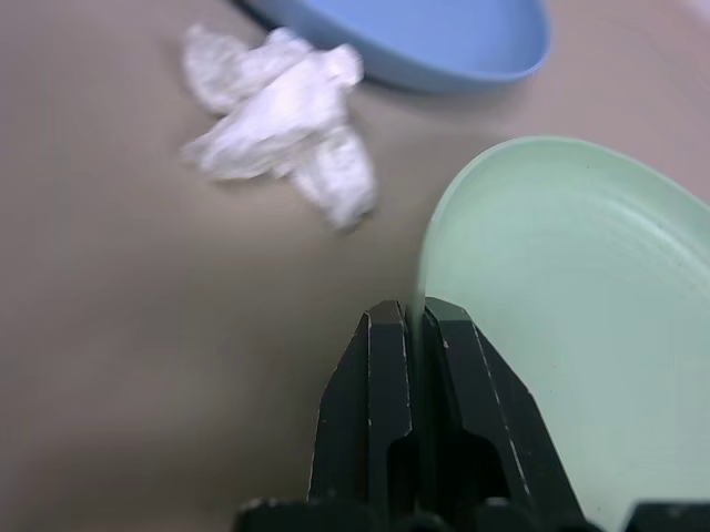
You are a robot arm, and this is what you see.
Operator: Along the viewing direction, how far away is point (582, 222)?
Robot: 16.2cm.
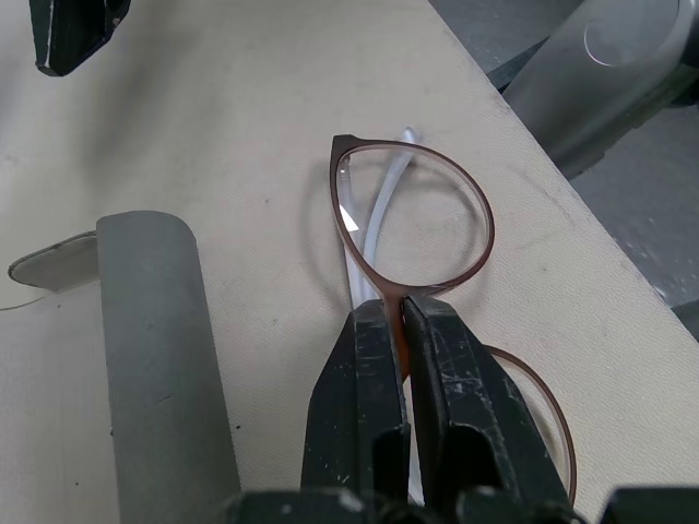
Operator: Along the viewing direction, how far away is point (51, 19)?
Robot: 10.9cm.
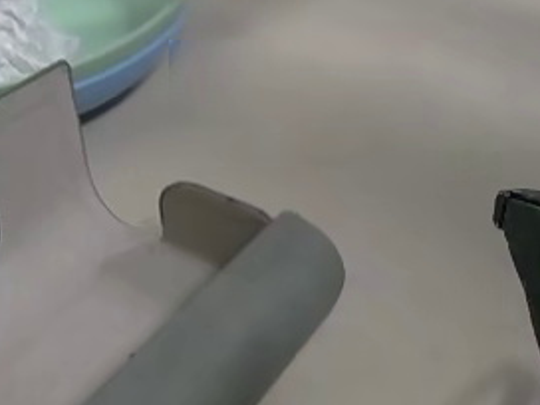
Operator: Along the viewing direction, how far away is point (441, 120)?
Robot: 29.2cm.
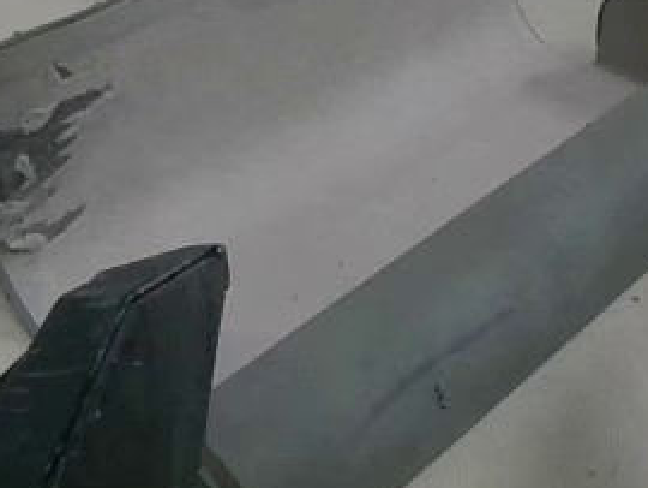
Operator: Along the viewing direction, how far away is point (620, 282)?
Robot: 17.8cm.
